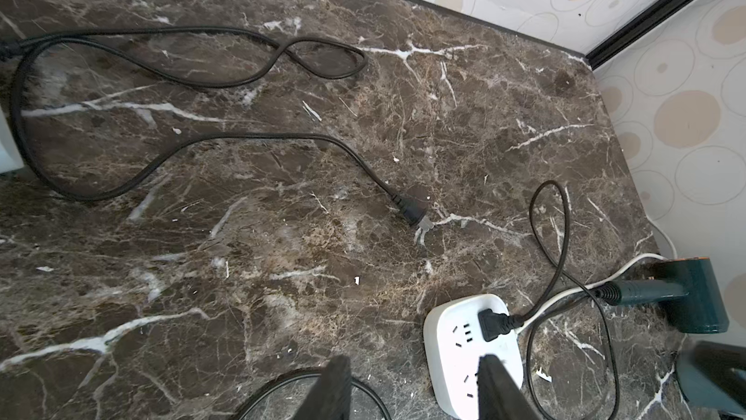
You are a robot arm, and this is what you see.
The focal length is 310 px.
The square white power strip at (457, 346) is, relative to the gripper in this image, on the right.
to line up with the gripper, the black plug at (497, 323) should go in the frame to the left.
